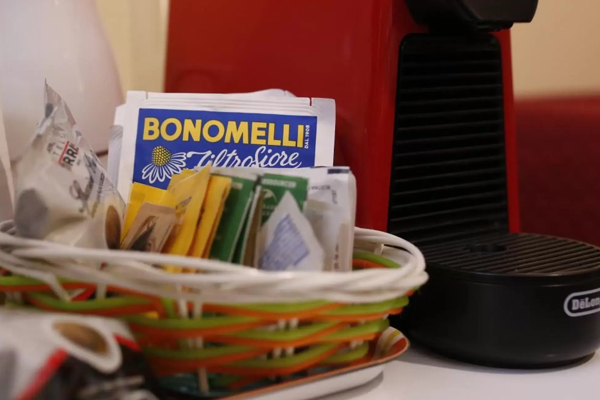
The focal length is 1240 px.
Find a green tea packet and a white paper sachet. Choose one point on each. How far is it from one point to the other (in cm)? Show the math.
Green tea packet: pixel (234, 217), depth ≈ 45.4 cm
White paper sachet: pixel (66, 185), depth ≈ 45.4 cm
Gap across the image ≈ 6.3 cm
Depth gap = 45.4 − 45.4 = 0.0 cm
Total distance = √(gap across the image² + depth gap²) = √(6.3² + 0.0²) = 6.3 cm
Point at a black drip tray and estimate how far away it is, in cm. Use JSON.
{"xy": [513, 300], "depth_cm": 47.9}
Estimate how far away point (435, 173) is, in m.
0.56
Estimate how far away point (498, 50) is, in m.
0.58
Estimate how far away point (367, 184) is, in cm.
53.2
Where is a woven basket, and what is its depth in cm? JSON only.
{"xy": [216, 307], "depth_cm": 42.2}
